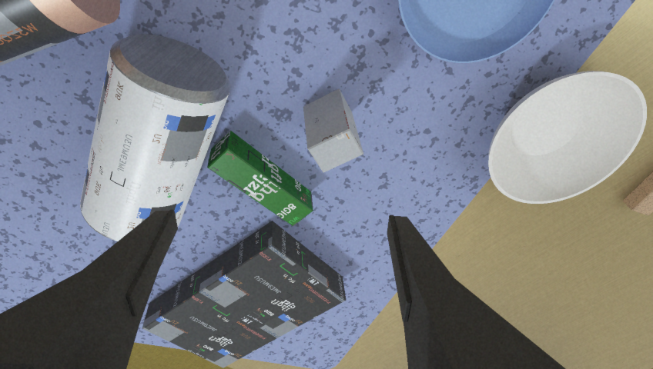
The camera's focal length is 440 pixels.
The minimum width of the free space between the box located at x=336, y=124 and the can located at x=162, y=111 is 2 inches.
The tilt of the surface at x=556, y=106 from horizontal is 0°.
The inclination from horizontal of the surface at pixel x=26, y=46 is 54°.
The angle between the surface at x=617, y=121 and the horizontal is 46°.
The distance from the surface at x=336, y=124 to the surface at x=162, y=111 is 4 inches.
